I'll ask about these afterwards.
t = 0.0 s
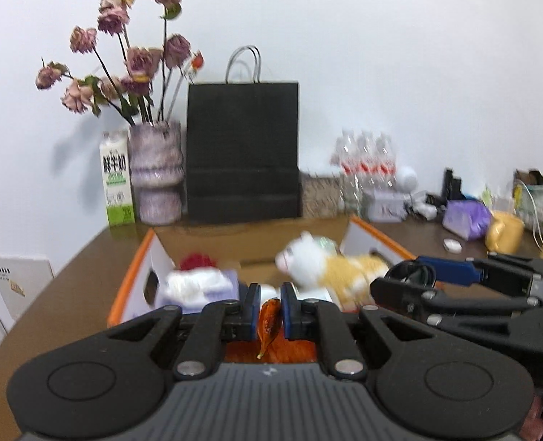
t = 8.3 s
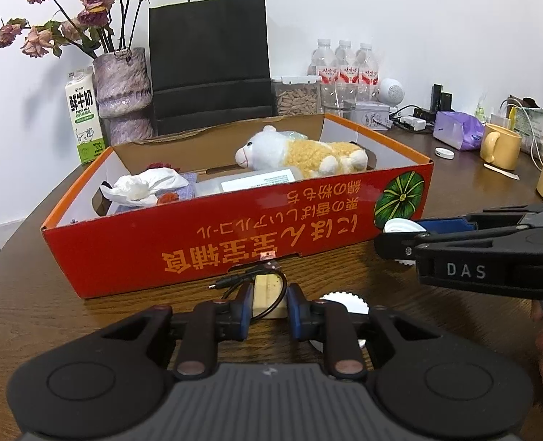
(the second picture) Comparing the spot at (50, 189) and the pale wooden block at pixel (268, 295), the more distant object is the spot at (50, 189).
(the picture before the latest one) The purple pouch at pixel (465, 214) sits 533 millimeters from the camera.
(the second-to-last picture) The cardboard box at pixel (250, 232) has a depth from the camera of 419 millimeters.
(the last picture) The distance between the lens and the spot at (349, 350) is 67 millimeters.
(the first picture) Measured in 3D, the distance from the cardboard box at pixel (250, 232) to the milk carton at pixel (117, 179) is 395 millimeters.
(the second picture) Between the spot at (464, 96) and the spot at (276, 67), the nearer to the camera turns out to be the spot at (276, 67).
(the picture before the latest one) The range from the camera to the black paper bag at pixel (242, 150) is 590 millimeters.
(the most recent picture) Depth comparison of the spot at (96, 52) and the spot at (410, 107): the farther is the spot at (410, 107).
